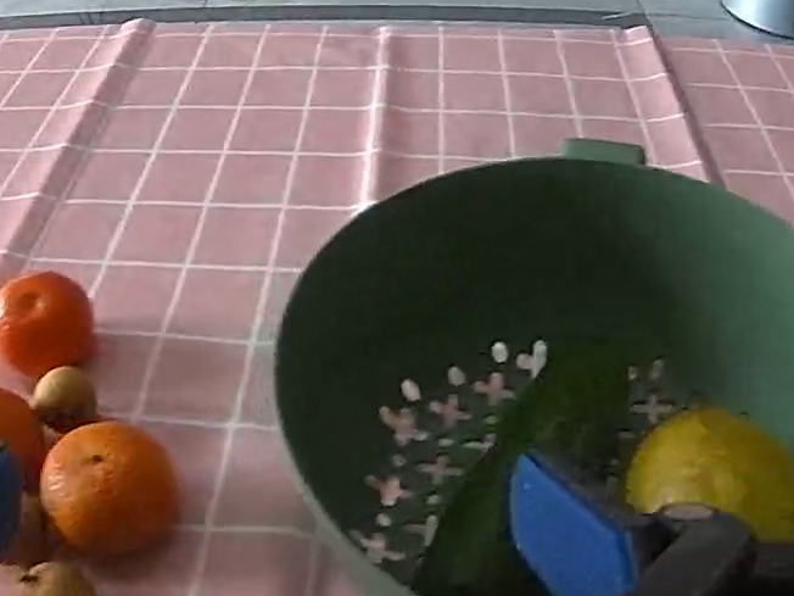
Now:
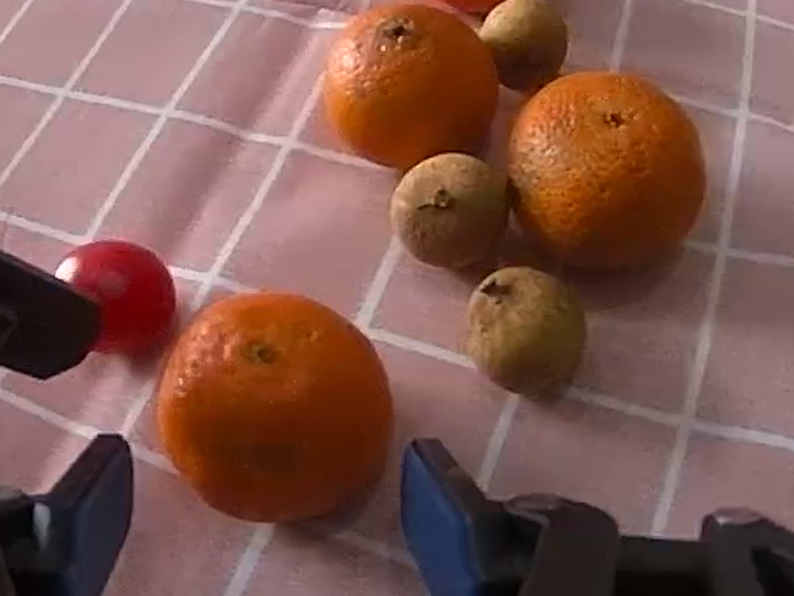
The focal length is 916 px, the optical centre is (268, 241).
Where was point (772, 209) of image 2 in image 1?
[249, 493]
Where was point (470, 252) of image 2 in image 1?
[26, 554]
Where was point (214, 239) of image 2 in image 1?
out of view
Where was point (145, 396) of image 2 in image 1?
out of view
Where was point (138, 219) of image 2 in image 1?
out of view
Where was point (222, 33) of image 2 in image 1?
out of view
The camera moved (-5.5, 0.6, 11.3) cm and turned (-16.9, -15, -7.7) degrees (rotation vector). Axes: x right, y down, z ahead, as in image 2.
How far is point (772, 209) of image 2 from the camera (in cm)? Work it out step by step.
Match in image 1: (249, 493)
Lens distortion: too large to triangulate
Estimated depth ≈ 20.2 cm
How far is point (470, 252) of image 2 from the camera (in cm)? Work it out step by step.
Match in image 1: (26, 554)
Lens distortion: too large to triangulate
Estimated depth ≈ 19.7 cm
